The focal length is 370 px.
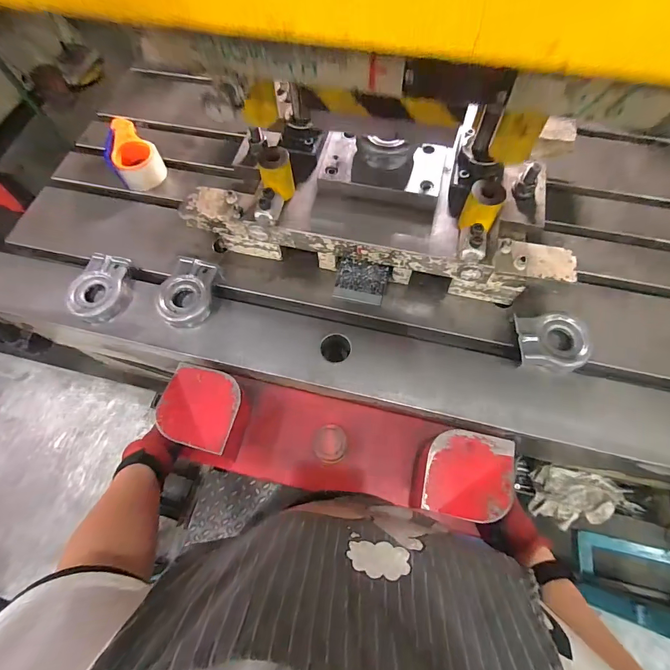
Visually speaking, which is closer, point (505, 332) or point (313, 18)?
point (313, 18)

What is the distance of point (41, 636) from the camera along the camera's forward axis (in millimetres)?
229

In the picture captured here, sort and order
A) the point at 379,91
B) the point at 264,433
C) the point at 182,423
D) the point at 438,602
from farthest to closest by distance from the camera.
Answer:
the point at 264,433, the point at 182,423, the point at 379,91, the point at 438,602

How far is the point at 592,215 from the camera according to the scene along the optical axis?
72.3cm

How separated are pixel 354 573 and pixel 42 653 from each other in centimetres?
18.9

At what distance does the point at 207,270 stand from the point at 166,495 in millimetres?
1025

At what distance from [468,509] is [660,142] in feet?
2.920

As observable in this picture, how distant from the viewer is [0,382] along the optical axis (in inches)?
39.66

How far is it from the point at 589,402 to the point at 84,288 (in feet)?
2.880

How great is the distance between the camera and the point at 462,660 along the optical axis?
206mm

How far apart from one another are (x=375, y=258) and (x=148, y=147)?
0.567 metres

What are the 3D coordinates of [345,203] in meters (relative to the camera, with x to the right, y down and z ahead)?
(0.017, -0.223, 0.632)

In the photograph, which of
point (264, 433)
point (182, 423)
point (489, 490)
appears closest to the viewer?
point (489, 490)

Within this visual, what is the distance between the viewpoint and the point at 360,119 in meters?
0.500

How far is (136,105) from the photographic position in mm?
950

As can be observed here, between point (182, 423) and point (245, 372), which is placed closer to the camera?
point (182, 423)

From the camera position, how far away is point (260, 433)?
623 mm

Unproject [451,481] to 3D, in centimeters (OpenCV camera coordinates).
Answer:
(15.9, 19.9, 50.8)

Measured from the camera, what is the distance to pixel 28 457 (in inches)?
38.17

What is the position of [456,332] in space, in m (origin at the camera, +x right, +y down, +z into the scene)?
(0.216, -0.005, 0.662)

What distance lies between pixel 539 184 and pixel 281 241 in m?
0.467

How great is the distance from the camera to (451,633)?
21.9 centimetres

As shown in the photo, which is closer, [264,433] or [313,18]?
[313,18]
